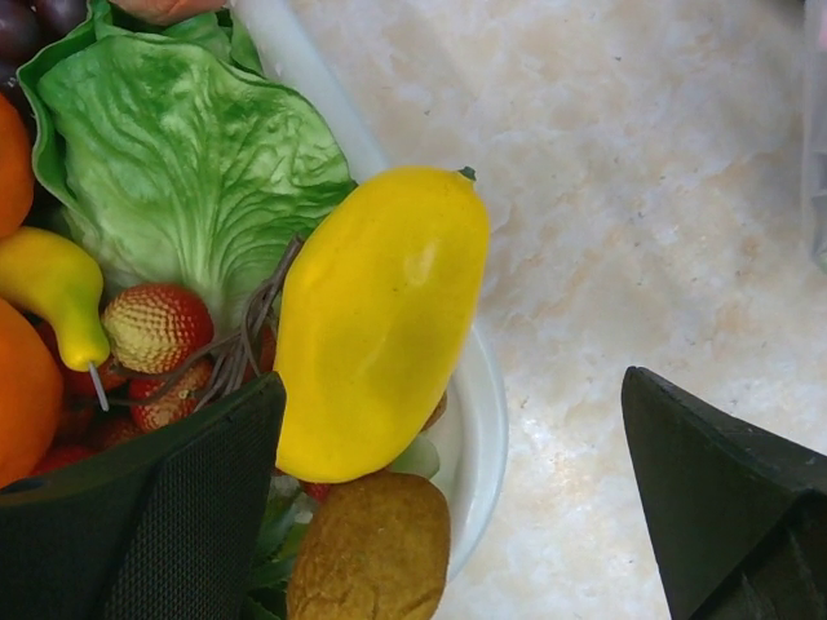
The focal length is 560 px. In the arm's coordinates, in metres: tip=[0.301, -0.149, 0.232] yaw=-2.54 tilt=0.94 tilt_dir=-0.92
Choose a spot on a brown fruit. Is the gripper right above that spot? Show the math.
Brown fruit: at (368, 575)
Where the gripper would land: (467, 373)
Error right in the picture: about -0.030 m
Error up in the picture: about -0.065 m
Picture right, in the arm's axes = (cos(yaw), sin(yaw)) = (cos(-2.54), sin(-2.54)) = (-0.824, -0.566)
Picture up, in the arm's axes = (-sin(yaw), cos(yaw)) = (0.566, -0.824)
Move = error right * picture right + error up * picture up = -0.030 * (-0.824, -0.566) + (-0.065) * (0.566, -0.824) = (-0.012, 0.071) m
New position = tip + move = (0.301, -0.149) + (-0.012, 0.071) = (0.289, -0.078) m
Distance to move = sqrt((-0.012)^2 + 0.071^2) = 0.072 m
Lined up (within 0.02 m)? 0.072 >= 0.02, so no
